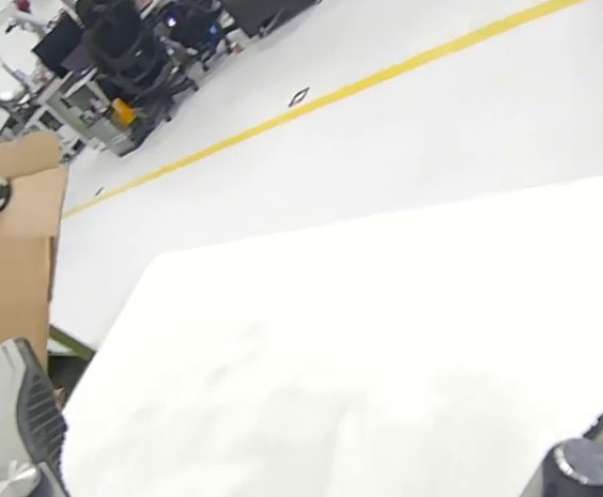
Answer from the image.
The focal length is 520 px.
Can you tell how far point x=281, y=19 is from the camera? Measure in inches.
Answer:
132.2 inches
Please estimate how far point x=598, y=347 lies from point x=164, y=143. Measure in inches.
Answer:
139.1 inches
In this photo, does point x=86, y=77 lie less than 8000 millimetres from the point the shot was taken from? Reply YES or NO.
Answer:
YES
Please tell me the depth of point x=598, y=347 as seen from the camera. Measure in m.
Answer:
0.287 metres
